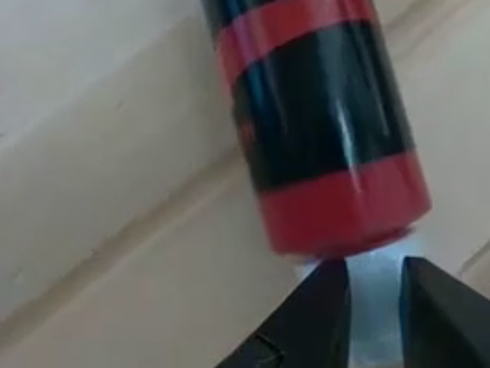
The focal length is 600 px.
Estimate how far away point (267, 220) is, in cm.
11.5
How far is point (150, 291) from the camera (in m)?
0.13
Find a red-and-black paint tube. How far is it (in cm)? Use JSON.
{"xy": [306, 47], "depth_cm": 10.9}
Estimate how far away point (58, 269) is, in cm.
12.9
